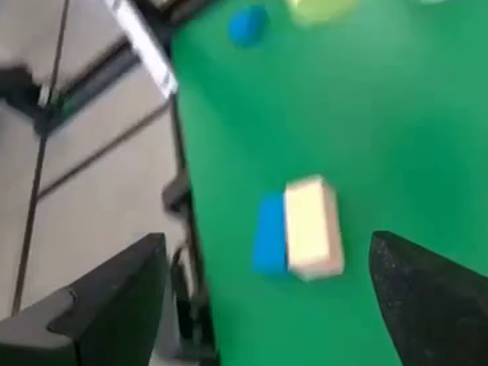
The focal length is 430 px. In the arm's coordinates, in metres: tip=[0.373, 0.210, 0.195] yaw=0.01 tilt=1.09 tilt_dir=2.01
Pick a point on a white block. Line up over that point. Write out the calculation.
White block: at (312, 231)
Spot straight below the gripper: (463, 359)
Error right in the image ~ -0.064 m
Error up in the image ~ 0.085 m
Image right, in the arm's axes = (cos(yaw), sin(yaw)) = (cos(0.01), sin(0.01)) = (1.000, 0.010)
Image up, in the arm's axes = (-sin(yaw), cos(yaw)) = (-0.010, 1.000)
Move = error right * image right + error up * image up = -0.064 * (1.000, 0.010) + 0.085 * (-0.010, 1.000) = (-0.065, 0.084) m
New position = tip + move = (0.373, 0.210) + (-0.065, 0.084) = (0.308, 0.294) m
Length of the move = sqrt((-0.065)**2 + 0.084**2) = 0.106 m
Already lined up (within 0.02 m)? 0.106 >= 0.02, so no
